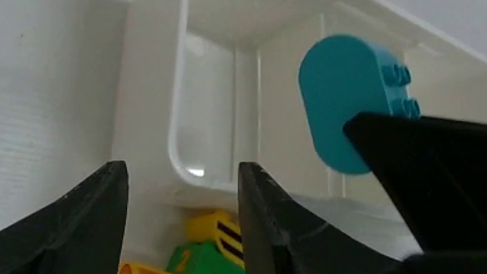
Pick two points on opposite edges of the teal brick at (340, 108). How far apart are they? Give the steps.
Actual size ≈ 5.0 cm
Opposite edges: (313, 139), (390, 54)
Size in pixels = √((390 - 313)² + (139 - 54)²) = 115 px
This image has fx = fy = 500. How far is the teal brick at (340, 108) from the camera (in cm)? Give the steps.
Distance from the camera = focal length × actual size / size in pixels = 500 × 5.0 / 115 = 21.7 cm
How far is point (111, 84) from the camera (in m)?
0.30
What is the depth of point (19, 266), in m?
0.07
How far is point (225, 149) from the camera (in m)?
0.33
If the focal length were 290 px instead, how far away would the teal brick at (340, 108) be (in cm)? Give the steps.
Distance from the camera = focal length × actual size / size in pixels = 290 × 5.0 / 115 = 12.6 cm
